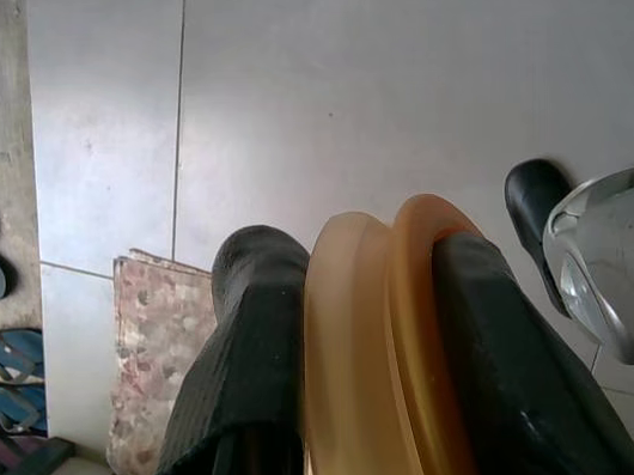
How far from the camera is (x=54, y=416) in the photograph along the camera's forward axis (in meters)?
0.869

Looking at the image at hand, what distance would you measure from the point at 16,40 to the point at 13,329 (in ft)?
1.665

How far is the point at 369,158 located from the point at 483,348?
56.1 cm

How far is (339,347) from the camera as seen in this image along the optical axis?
0.233 ft

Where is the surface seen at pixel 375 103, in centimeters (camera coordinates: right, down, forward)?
(7.2, -16.4, 58.8)

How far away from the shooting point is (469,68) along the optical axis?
1.803ft

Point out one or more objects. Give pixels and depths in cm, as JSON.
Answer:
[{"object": "patterned mat", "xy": [156, 345], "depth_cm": 76.3}]

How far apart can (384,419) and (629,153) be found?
59.1 centimetres

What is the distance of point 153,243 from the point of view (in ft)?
2.375

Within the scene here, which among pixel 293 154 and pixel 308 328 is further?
pixel 293 154

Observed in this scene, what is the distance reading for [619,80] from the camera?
516mm

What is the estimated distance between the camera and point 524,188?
0.550 meters

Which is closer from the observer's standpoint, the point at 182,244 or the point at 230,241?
the point at 230,241

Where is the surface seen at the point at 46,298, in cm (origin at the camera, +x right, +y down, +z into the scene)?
(-44.4, 10.0, 80.2)

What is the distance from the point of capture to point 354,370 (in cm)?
6.9

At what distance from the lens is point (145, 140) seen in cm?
68.4

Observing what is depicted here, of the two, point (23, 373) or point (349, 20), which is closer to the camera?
point (349, 20)

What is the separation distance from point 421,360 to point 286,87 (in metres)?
0.587
